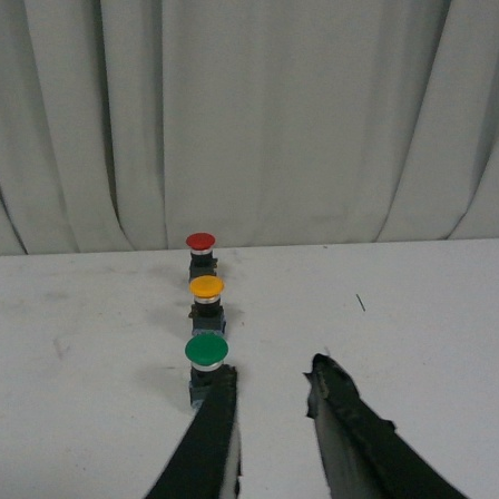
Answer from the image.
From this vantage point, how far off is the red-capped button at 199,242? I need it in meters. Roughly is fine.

0.57 meters.

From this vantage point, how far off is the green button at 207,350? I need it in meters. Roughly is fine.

0.39 meters.

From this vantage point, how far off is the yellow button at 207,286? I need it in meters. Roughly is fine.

0.48 meters.

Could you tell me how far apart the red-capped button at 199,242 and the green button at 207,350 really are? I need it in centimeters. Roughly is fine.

21 centimeters.

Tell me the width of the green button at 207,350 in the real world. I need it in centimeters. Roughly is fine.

4 centimeters.

